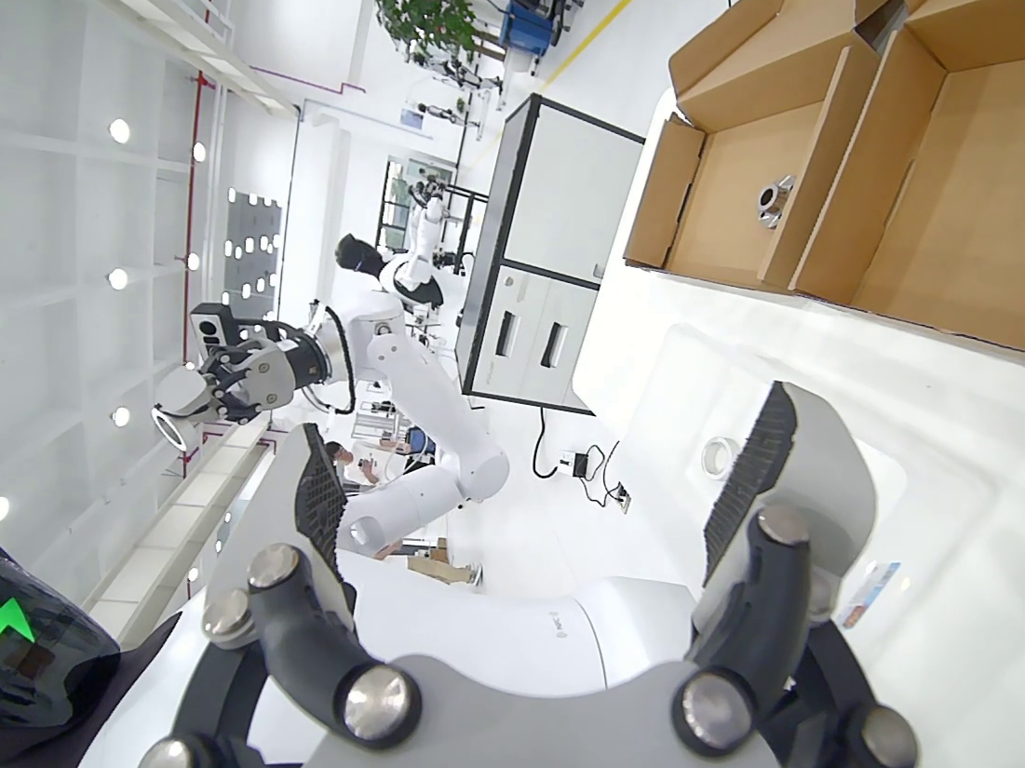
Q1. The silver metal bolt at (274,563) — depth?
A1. ~7.4 centimeters

